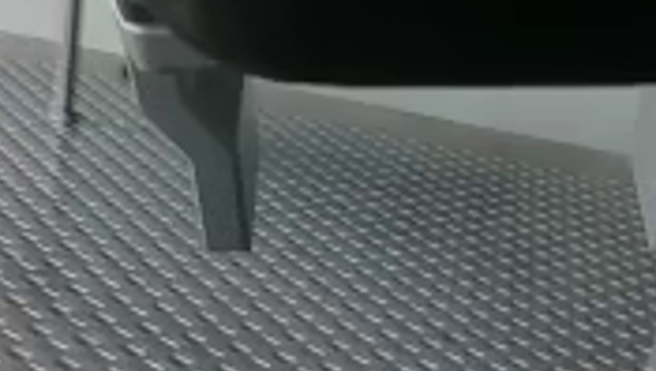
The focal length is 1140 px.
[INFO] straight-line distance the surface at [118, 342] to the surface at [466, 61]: 0.40 m
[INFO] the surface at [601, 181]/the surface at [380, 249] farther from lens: the surface at [601, 181]
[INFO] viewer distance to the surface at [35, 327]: 0.48 m
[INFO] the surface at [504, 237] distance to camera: 0.64 m
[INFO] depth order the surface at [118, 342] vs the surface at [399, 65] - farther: the surface at [118, 342]
